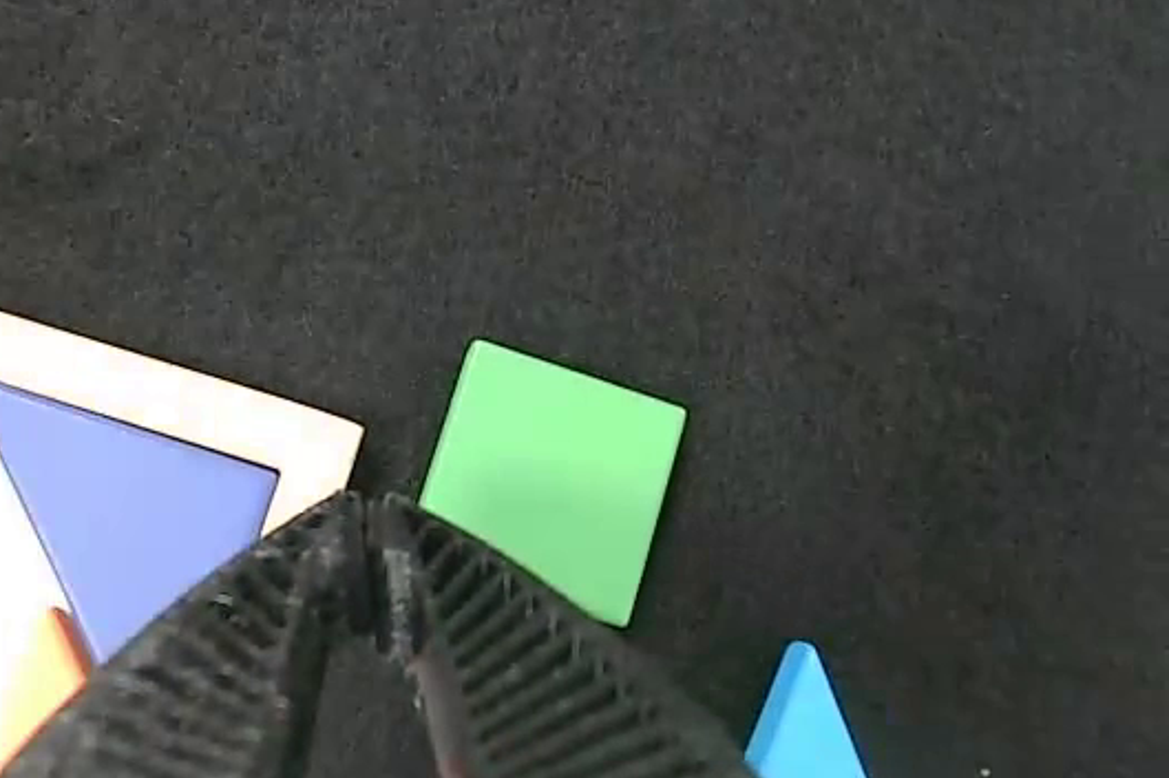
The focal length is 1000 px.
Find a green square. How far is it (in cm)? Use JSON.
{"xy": [553, 460], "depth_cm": 15.4}
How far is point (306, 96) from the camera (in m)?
0.167
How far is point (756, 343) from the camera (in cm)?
16.9
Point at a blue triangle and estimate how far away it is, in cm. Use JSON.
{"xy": [140, 511], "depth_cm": 14.9}
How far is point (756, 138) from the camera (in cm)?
17.4
